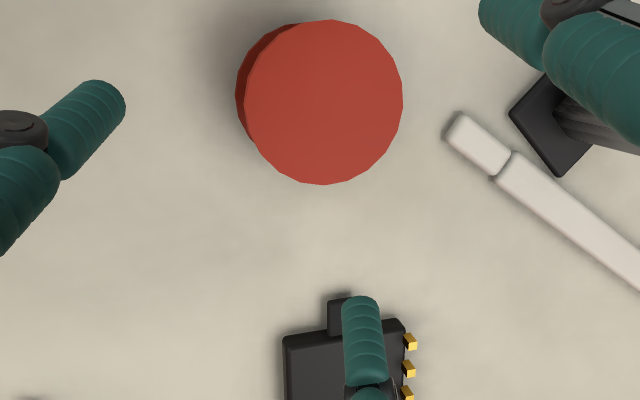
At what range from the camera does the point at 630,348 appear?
1.156 feet

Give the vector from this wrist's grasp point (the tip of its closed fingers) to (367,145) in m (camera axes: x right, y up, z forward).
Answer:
(0.020, 0.009, 0.040)

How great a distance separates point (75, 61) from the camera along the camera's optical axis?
0.203m

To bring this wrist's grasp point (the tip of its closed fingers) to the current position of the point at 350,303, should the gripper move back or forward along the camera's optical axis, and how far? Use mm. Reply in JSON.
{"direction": "forward", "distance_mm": 31}

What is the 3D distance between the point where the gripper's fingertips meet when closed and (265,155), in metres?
0.037

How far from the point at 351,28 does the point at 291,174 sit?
6.2cm

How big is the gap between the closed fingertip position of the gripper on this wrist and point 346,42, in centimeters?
5.4

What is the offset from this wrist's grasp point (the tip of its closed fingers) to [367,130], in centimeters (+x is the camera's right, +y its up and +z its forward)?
(2.0, 1.5, 3.8)

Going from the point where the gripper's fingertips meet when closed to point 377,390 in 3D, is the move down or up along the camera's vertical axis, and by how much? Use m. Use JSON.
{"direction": "down", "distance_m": 0.078}

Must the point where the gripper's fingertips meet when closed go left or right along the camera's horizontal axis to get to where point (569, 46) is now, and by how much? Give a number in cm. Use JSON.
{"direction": "right", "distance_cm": 4.6}

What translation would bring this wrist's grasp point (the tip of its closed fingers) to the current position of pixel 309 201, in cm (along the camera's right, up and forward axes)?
(-0.5, -1.5, 8.4)

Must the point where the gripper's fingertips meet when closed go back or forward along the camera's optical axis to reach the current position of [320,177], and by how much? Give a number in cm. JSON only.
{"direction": "forward", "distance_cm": 3.8}

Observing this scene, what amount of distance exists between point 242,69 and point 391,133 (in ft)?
0.235

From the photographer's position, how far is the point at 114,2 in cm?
20.0

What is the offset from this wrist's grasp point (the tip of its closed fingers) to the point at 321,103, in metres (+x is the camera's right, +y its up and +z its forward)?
(0.000, 0.025, 0.029)

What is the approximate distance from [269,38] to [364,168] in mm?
71

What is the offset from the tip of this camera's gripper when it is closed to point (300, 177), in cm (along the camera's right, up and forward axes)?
(-0.8, -0.5, 3.6)

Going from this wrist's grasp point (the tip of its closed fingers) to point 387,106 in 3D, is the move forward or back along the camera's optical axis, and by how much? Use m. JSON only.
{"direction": "forward", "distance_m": 0.037}

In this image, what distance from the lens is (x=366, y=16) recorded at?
0.229m

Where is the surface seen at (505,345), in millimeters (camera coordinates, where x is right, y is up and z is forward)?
(121, -95, 318)
